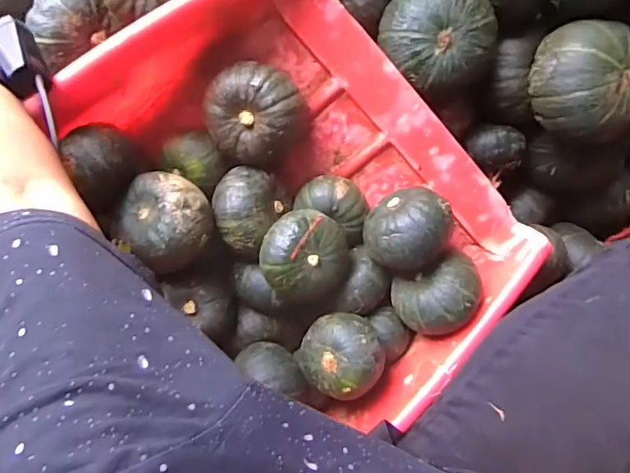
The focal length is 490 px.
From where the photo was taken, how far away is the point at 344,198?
19.74 inches

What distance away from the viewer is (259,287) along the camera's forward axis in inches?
20.20

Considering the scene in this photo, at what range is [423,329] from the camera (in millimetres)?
490

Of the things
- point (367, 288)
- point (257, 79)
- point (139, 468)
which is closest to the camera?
point (139, 468)

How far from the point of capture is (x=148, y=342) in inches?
9.89

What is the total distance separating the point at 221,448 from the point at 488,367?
0.973 feet

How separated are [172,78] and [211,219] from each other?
151 millimetres

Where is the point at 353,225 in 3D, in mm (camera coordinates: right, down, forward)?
(41, -12, 516)

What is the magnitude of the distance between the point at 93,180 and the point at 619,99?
497mm

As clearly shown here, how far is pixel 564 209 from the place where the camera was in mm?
620

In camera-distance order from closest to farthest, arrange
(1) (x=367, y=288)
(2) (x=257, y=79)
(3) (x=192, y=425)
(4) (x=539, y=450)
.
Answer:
(3) (x=192, y=425)
(4) (x=539, y=450)
(2) (x=257, y=79)
(1) (x=367, y=288)

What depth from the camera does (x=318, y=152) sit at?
53.6 cm

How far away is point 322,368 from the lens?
18.97 inches

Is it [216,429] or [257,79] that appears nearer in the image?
[216,429]

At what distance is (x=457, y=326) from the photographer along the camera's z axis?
48.9 cm

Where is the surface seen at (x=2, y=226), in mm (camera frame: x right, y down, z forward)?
(-170, -6, 268)

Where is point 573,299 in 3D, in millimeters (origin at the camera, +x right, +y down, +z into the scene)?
(217, 53, 412)

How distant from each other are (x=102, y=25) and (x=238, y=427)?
17.53 inches

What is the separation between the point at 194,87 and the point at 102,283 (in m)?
0.331

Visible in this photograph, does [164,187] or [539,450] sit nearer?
[539,450]

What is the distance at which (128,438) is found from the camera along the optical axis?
0.200m

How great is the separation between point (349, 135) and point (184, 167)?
0.175 meters
